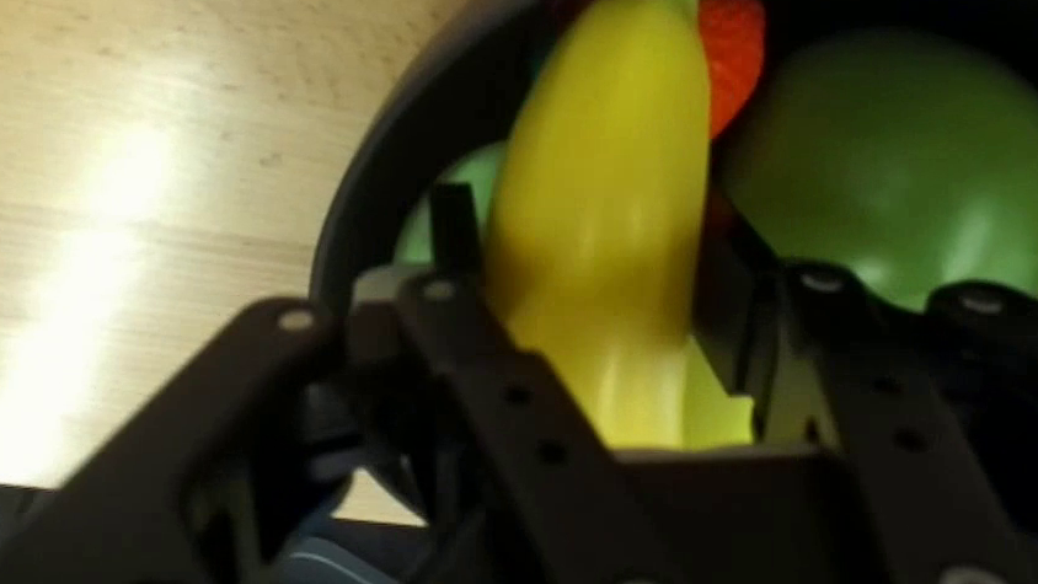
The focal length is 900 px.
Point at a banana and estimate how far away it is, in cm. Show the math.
Location: (609, 170)
Edges: (488, 219), (706, 200)
Apparent span = sqrt((706 - 488)^2 + (219 - 200)^2) = 219 px
Actual span ≈ 3.7 cm
Depth = focal length * actual span / apparent span = 900 * 3.7 / 219 = 15.2 cm
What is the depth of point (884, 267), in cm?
15.8
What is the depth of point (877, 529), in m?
0.07
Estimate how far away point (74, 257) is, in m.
0.25
